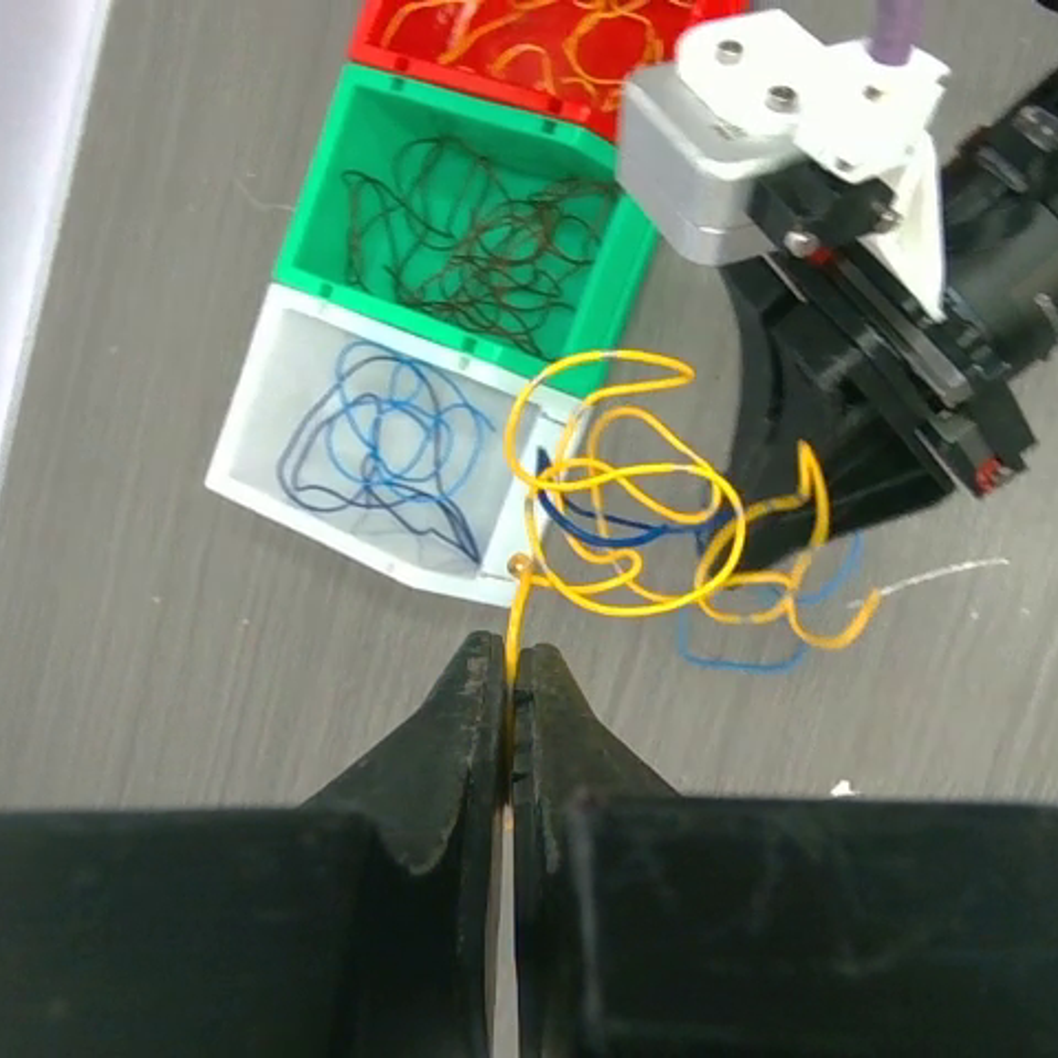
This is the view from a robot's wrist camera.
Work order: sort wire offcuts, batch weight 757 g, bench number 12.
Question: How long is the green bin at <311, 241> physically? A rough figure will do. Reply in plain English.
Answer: around 19 cm

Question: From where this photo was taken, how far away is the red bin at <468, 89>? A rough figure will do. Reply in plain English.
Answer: Around 48 cm.

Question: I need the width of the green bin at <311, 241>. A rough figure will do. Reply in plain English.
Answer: Best guess: 12 cm.

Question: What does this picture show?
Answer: It shows robotic grippers working with tangled coloured wires or cords beside a row of bins that hold more strands.

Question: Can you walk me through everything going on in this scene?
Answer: A dark gripper at the bottom of the view is pinching the end of a tangled yellow wire or cord, with some blue strands lying near it. Behind it, red, green and white bins hold loose strands of different colours on a grey wood-grain surface. A black robotic arm with white and silver parts reaches in from the right.

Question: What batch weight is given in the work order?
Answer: 757 g

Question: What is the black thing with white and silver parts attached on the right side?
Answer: It looks like another robotic arm, with a device mounted on it.

